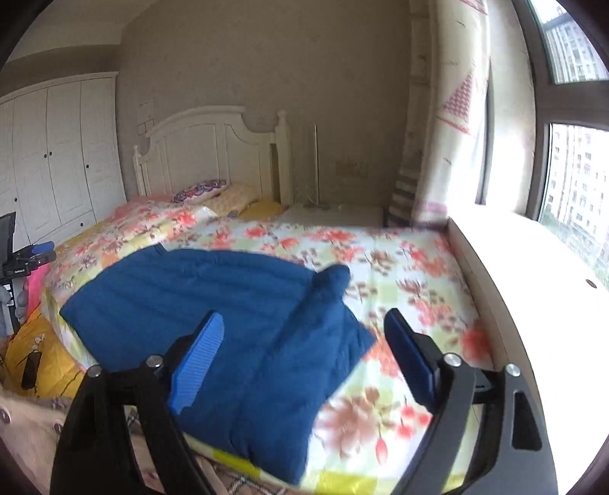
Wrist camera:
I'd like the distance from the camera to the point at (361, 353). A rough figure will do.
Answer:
282 mm
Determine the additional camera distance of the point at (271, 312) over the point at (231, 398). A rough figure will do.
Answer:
99 mm
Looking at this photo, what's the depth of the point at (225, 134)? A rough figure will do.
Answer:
1358 mm
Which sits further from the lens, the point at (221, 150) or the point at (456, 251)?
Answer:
The point at (221, 150)
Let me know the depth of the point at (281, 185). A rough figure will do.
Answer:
1401 mm
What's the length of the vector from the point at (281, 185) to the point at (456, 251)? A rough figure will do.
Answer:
1111 mm
